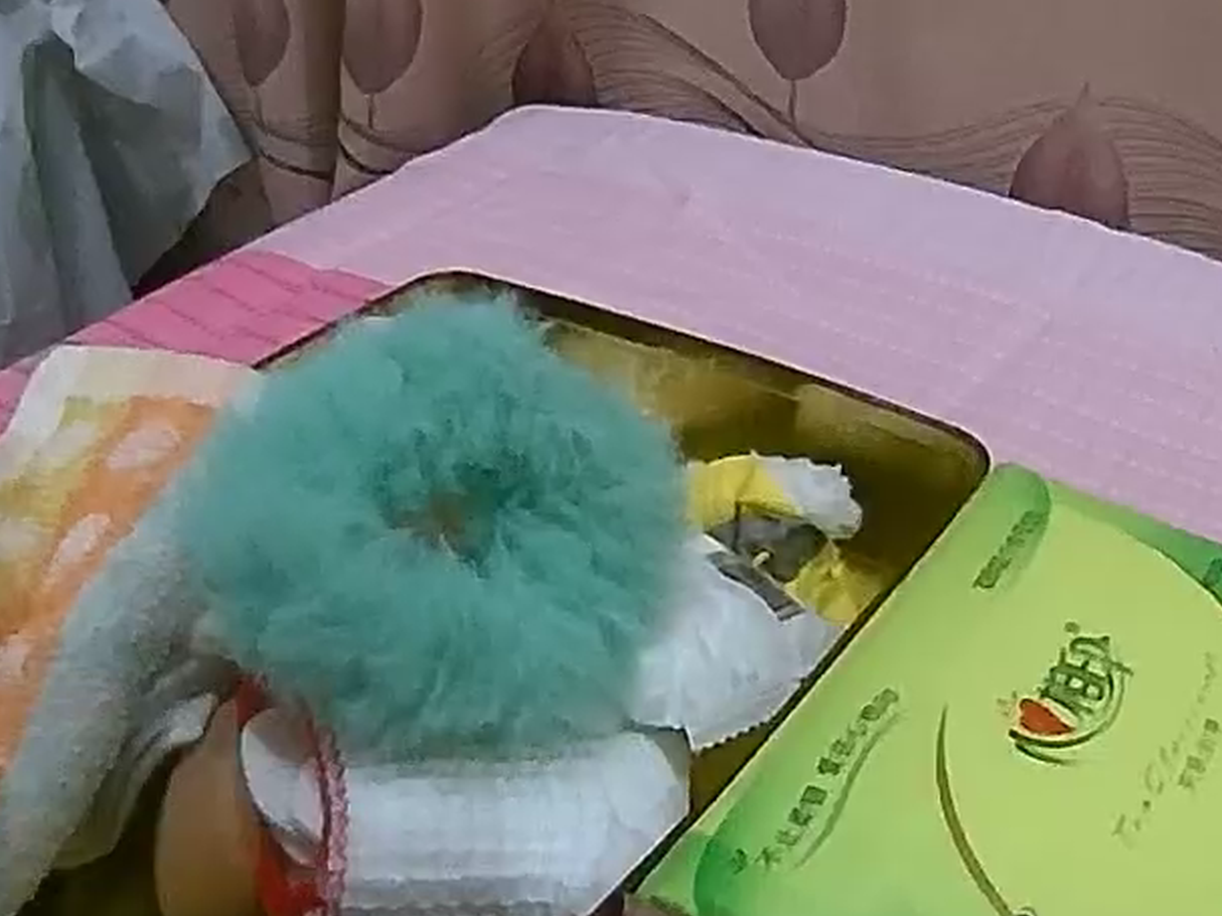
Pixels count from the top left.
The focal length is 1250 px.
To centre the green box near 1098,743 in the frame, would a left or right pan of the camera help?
right

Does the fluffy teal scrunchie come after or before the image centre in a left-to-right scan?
before

